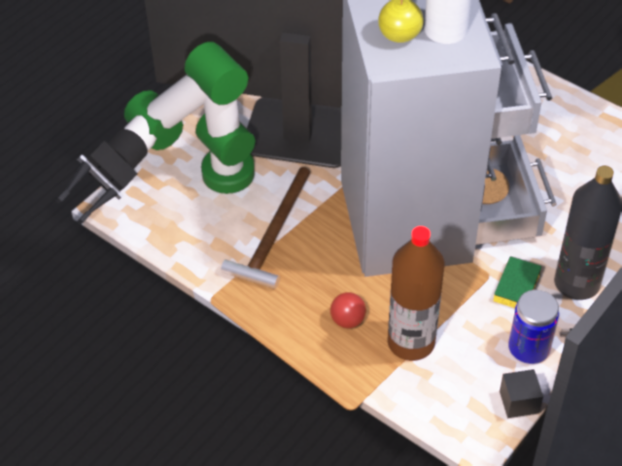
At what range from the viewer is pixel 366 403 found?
7.328ft

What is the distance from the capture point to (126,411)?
317.9 centimetres

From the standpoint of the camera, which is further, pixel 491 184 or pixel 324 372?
pixel 491 184

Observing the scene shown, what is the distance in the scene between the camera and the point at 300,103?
2.533 metres

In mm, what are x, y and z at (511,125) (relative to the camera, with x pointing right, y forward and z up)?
(345, 2182, 185)

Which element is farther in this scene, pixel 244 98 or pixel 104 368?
pixel 104 368

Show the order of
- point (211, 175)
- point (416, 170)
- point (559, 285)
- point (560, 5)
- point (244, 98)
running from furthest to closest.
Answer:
point (560, 5) > point (244, 98) > point (211, 175) > point (559, 285) > point (416, 170)

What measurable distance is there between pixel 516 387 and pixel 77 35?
235.5 cm

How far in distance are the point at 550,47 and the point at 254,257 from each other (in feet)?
6.302

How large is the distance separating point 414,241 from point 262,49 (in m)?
0.611

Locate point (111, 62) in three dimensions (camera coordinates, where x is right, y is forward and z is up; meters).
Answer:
(-0.626, 3.978, 0.534)

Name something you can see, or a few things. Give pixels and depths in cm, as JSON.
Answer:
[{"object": "sponge", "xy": [516, 281], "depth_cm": 236.5}, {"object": "hammer", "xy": [268, 239], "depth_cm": 243.3}]

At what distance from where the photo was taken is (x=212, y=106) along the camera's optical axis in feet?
7.799

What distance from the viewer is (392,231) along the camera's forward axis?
7.579 ft

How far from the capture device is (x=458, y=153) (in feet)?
7.129

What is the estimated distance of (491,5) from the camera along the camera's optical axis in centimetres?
412.9

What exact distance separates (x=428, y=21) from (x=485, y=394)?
66.5cm

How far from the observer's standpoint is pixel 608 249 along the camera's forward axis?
2.268 metres
